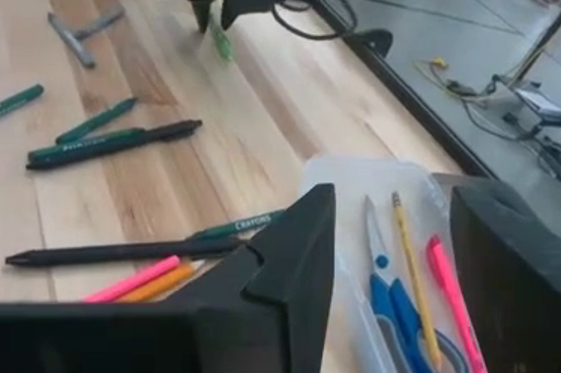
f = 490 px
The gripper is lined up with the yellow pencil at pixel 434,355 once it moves forty-eight millimetres to the right and two hundred ten millimetres down.
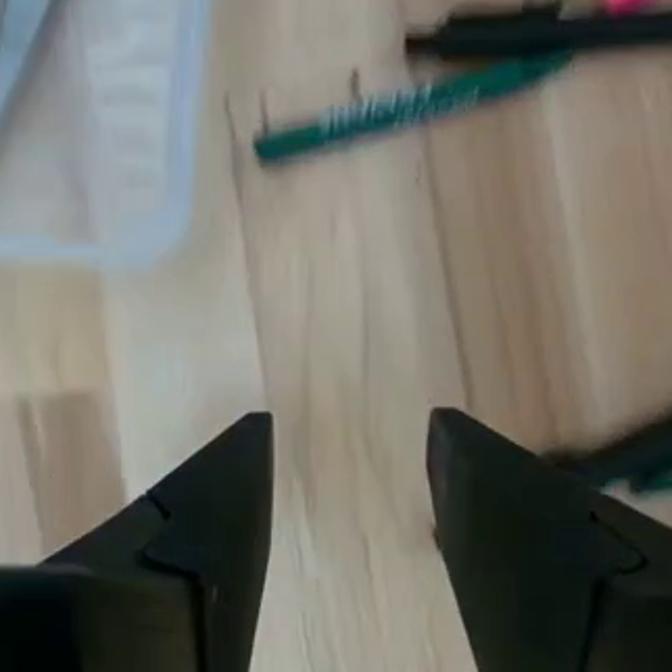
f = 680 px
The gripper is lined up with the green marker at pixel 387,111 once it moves fifteen millimetres to the right and forty-eight millimetres up.
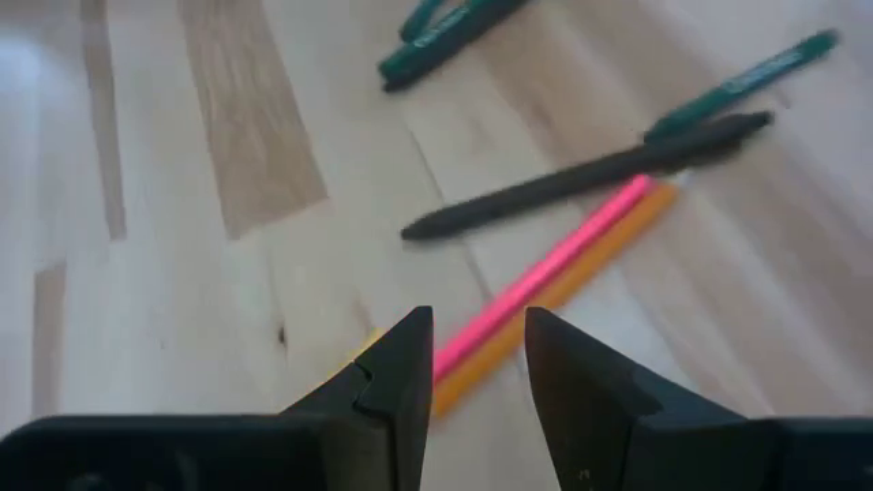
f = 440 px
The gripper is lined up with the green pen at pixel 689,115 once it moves eighty-eight millimetres to the right and forty-four millimetres up.
